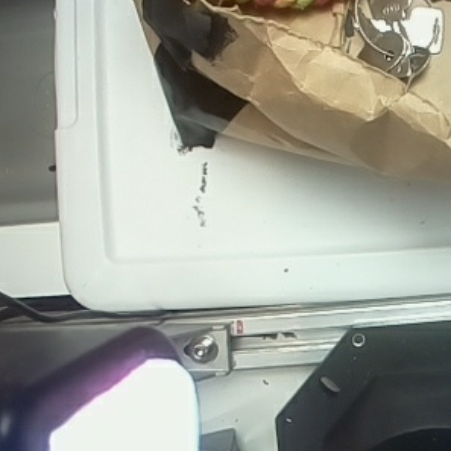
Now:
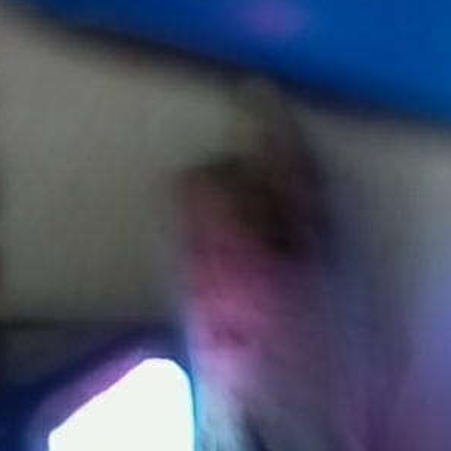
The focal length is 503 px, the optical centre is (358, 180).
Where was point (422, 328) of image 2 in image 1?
out of view
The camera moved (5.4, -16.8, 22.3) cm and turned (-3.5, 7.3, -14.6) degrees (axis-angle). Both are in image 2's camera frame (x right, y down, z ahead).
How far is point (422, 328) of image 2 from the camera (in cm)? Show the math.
Same point in image 1: out of view, so can't triangulate
Estimated depth ≈ 7.0 cm
